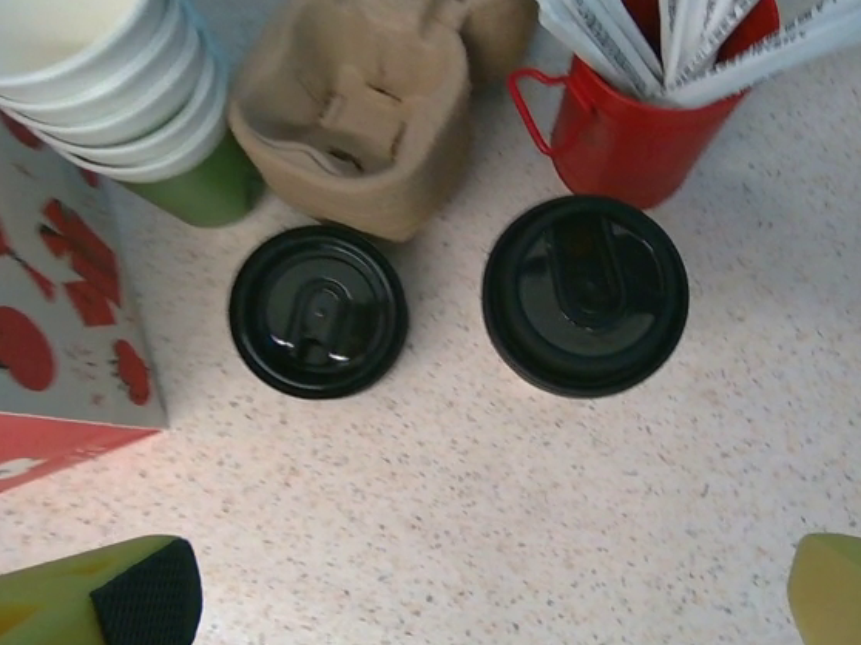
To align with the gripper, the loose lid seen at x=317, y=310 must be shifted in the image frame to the right.
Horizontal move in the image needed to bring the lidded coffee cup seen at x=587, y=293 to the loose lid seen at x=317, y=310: left.
